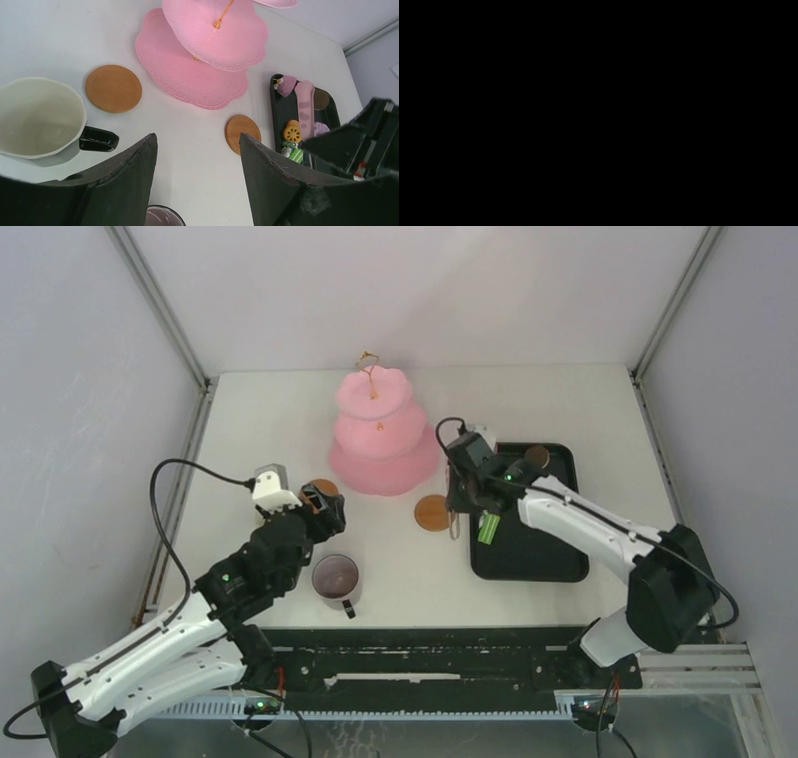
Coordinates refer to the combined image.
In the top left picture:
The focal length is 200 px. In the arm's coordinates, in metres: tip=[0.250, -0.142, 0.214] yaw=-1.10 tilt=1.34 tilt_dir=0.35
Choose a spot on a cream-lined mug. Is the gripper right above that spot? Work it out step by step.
Cream-lined mug: at (38, 118)
Where the gripper would land: (142, 174)
Error right in the picture: about -0.146 m
Error up in the picture: about 0.055 m
Picture right, in the arm's axes = (cos(yaw), sin(yaw)) = (cos(-1.10), sin(-1.10)) = (0.454, -0.891)
Picture up, in the arm's axes = (-sin(yaw), cos(yaw)) = (0.891, 0.454)
Move = error right * picture right + error up * picture up = -0.146 * (0.454, -0.891) + 0.055 * (0.891, 0.454) = (-0.017, 0.155) m
Target = tip + move = (0.250, -0.142) + (-0.017, 0.155) = (0.233, 0.013) m
Length of the move = sqrt((-0.017)^2 + 0.155^2) = 0.156 m
Lined up (within 0.02 m)? 0.156 >= 0.02, so no
